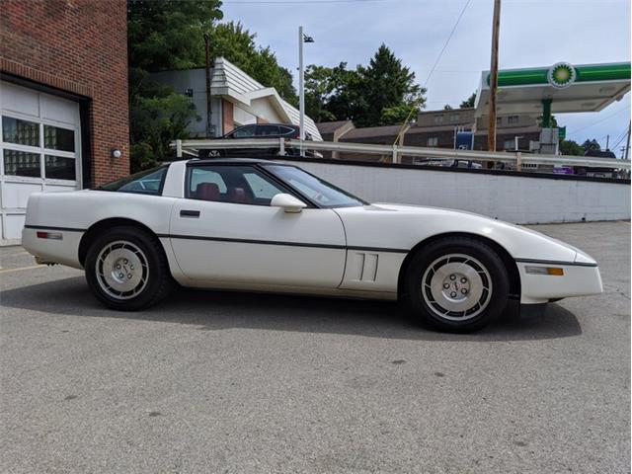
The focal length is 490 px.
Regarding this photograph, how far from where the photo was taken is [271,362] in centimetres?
303

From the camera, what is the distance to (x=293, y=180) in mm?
4145

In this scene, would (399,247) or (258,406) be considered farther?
(399,247)

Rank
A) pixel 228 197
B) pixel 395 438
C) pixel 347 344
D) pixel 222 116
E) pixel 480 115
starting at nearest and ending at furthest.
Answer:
pixel 395 438 → pixel 347 344 → pixel 228 197 → pixel 222 116 → pixel 480 115

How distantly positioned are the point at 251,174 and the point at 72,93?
745 cm

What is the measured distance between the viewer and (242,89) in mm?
21297

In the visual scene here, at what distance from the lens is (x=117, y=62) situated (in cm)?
1105

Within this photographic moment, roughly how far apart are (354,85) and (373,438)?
214 feet

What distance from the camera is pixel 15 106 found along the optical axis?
876cm

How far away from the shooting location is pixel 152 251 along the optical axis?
4035 millimetres

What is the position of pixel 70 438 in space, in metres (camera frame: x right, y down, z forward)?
(-1.07, 0.88, 2.14)

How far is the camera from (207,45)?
65.9 ft

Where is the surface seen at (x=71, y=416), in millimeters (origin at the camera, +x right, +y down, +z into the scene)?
(-1164, 854, 2350)

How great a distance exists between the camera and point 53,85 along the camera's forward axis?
9.26 metres

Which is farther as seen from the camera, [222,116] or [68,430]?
[222,116]

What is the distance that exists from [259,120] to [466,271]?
2191cm

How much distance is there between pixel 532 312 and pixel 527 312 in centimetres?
3

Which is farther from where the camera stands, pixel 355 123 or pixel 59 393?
pixel 355 123

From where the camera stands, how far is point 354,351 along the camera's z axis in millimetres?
3254

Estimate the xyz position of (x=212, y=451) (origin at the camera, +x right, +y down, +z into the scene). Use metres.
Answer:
(-0.43, 0.89, 2.05)

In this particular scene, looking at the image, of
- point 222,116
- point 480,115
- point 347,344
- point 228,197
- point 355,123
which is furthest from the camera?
point 355,123

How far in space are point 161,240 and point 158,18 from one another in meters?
15.8

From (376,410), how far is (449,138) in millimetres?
49670
